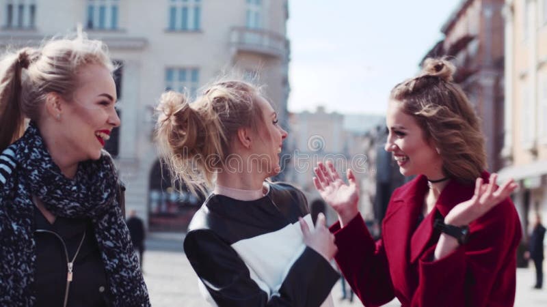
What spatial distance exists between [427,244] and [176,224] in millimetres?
30241

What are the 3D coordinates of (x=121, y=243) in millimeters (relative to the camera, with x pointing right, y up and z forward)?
(-574, -340, 2832)

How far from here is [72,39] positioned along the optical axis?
3.03 metres

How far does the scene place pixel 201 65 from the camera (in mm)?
32875

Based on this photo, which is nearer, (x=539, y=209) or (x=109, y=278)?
(x=109, y=278)

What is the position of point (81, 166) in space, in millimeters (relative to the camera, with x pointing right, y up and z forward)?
(-718, -47, 2797)

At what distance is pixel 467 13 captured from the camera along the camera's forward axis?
129 ft

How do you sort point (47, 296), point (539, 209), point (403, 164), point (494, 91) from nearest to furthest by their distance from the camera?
point (47, 296) → point (403, 164) → point (539, 209) → point (494, 91)

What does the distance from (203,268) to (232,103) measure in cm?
65

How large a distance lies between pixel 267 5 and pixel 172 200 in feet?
31.8

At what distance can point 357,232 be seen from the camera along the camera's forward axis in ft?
10.7

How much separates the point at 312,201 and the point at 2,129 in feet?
137

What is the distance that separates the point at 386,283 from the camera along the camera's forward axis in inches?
128

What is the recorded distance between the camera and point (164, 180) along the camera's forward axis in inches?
132

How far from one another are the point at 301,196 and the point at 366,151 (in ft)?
248

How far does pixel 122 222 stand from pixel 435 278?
1.21 meters

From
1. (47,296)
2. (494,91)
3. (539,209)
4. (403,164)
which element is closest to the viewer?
(47,296)

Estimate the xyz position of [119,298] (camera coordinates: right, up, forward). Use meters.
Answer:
(-0.57, -0.53, 2.76)

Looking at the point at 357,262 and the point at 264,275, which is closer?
the point at 264,275

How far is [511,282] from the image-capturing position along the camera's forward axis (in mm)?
2930

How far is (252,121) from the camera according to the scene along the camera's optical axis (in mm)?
2924

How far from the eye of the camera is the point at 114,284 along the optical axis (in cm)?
276

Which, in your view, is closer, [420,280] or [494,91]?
[420,280]
